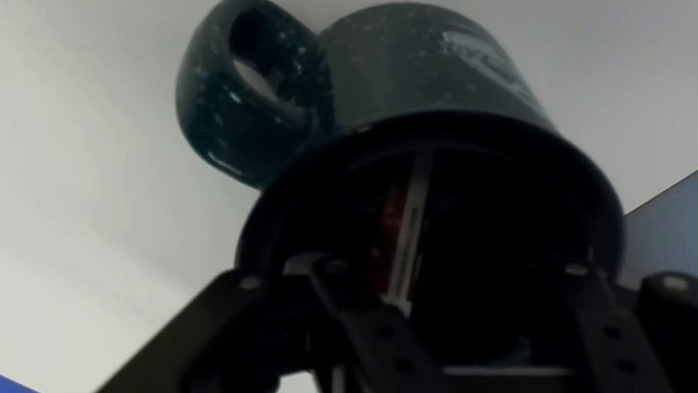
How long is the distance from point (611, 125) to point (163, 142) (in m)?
0.188

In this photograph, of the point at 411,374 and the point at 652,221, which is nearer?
the point at 411,374

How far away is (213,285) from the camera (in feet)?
0.383

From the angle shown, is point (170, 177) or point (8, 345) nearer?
point (170, 177)

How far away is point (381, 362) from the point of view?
0.090 metres

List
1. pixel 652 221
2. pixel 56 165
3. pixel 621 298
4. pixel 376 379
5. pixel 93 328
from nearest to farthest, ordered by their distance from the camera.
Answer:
pixel 376 379 → pixel 621 298 → pixel 56 165 → pixel 652 221 → pixel 93 328

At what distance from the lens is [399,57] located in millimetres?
160

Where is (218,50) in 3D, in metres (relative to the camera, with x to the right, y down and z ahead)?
(-0.036, -0.040, 0.154)

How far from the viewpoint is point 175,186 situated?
253 mm

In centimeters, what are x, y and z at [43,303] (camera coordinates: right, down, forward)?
(-16.3, 5.7, 29.7)

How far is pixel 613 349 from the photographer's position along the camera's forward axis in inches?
3.78

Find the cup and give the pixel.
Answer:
(428,70)

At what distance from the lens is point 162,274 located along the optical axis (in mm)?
286

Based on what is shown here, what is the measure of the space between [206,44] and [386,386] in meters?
0.111

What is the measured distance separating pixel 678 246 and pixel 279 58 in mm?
218

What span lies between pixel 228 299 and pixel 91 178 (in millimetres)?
166

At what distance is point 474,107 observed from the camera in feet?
0.426

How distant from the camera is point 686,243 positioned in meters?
0.286
